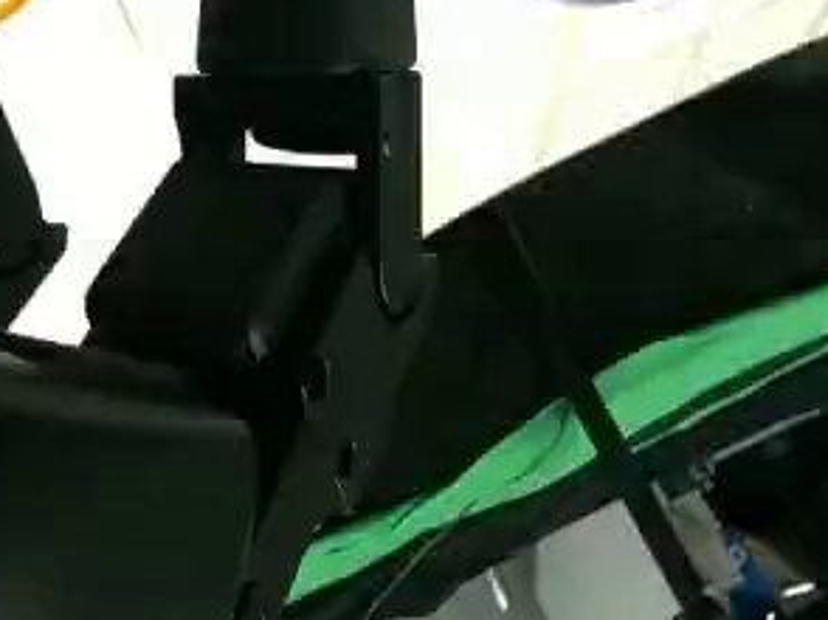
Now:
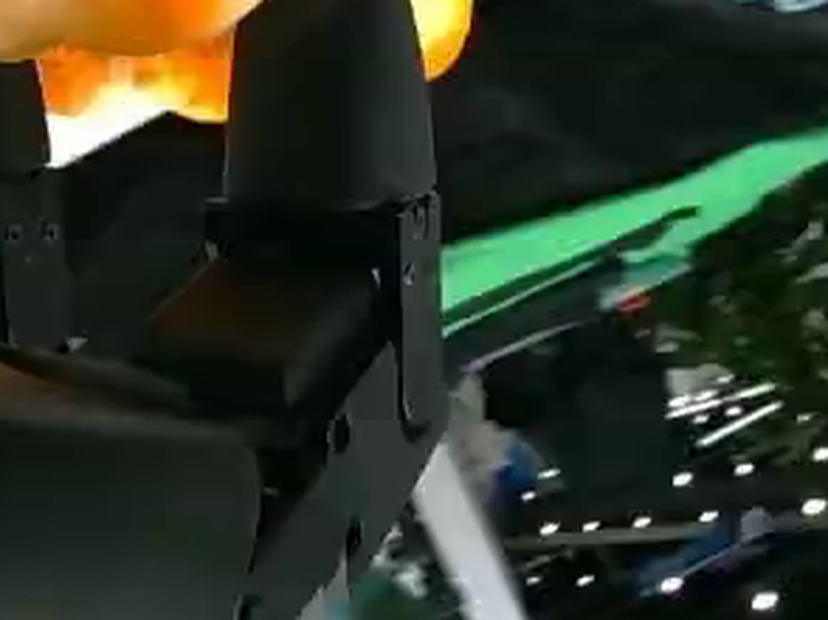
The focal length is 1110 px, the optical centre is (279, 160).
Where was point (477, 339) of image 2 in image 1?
[709, 435]
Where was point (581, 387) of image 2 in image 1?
[824, 487]
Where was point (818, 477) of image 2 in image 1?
out of view
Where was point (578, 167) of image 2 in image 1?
[820, 246]
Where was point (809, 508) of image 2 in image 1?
out of view
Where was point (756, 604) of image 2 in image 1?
out of view
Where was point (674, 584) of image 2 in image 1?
out of view
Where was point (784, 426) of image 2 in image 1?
out of view
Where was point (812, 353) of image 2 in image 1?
out of view
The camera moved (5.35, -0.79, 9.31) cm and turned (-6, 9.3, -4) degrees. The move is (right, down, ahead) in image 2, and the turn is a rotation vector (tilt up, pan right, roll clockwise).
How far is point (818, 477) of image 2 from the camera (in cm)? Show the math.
In image 1: out of view, so can't triangulate
Depth by eye: about 419.3 cm
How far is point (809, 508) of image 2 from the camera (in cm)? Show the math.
In image 1: out of view, so can't triangulate
Depth by eye: about 422.3 cm
